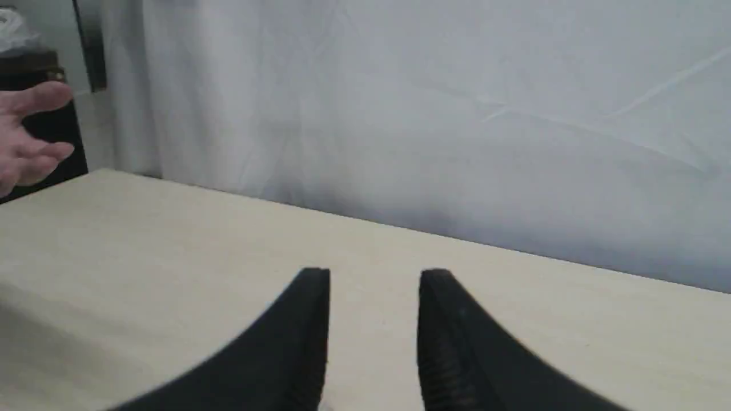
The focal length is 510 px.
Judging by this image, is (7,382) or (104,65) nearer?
(7,382)

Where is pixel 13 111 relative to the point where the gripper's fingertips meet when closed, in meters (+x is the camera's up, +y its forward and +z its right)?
(0.088, 0.265, -0.268)

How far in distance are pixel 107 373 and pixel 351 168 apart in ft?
1.41

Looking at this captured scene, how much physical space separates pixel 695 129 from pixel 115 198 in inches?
32.28

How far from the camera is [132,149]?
3.077 ft

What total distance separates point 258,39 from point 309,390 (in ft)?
2.41

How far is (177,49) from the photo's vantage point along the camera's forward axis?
821 millimetres

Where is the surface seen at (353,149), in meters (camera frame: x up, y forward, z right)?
(0.065, 0.762, -0.019)

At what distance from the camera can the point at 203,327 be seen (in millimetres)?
516

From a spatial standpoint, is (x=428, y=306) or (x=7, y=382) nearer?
(x=428, y=306)

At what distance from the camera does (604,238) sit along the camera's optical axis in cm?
65.8

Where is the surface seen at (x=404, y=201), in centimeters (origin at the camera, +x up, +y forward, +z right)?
(-1.2, 75.9, 5.6)

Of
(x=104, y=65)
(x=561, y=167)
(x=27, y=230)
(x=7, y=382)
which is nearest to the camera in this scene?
(x=7, y=382)

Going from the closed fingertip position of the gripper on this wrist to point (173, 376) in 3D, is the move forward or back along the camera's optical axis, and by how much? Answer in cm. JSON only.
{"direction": "forward", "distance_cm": 33.1}

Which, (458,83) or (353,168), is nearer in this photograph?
(458,83)

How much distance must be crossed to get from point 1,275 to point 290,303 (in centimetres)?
66.0

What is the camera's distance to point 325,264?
25.08 inches

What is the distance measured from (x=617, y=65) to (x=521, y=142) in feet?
0.46

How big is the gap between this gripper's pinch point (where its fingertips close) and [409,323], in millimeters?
423

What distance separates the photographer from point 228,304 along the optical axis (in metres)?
0.56

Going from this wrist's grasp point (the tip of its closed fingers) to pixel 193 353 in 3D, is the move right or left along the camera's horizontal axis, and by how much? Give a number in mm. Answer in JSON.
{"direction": "left", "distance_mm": 164}

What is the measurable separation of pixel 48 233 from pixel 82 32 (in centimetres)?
38.8

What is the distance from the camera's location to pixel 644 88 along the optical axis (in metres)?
0.58

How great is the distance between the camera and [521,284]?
60.1cm

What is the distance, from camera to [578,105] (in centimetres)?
61.6

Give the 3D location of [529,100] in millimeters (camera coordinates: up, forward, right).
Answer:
(116, 637, 203)

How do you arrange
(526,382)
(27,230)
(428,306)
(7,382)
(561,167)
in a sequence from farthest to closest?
(27,230)
(561,167)
(7,382)
(428,306)
(526,382)
